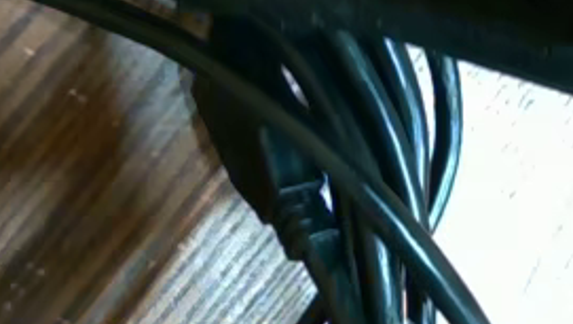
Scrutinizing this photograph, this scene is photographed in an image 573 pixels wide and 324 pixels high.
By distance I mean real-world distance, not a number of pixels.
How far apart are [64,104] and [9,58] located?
0.01m

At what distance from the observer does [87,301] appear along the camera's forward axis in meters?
0.13

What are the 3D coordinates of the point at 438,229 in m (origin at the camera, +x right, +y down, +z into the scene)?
(0.034, 0.015, 0.151)

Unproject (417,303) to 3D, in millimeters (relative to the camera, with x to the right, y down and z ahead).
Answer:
(20, 21, 104)

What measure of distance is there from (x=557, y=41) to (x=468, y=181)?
9.0cm

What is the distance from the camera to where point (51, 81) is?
0.381 feet

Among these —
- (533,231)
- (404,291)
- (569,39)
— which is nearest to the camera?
(569,39)

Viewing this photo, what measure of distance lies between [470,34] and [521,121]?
88 mm

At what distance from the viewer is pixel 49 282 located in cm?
12.7

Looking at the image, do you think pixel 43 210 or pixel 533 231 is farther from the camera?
pixel 533 231

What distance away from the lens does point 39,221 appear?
4.83 inches

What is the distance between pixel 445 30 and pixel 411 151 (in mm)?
45

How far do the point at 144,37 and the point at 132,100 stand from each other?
0.02 metres

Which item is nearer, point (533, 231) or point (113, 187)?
point (113, 187)

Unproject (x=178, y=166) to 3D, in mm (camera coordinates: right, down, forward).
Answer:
(-19, 1, 127)

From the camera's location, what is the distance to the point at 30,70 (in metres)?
0.11

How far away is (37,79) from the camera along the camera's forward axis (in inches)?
4.53

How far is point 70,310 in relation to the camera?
0.424ft

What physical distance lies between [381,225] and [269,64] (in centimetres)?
3.0

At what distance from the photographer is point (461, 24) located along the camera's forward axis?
0.07 m

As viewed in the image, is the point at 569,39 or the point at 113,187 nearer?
the point at 569,39

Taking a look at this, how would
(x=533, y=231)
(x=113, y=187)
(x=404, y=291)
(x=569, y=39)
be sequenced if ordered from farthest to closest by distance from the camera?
(x=533, y=231)
(x=113, y=187)
(x=404, y=291)
(x=569, y=39)

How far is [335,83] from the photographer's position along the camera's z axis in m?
0.11
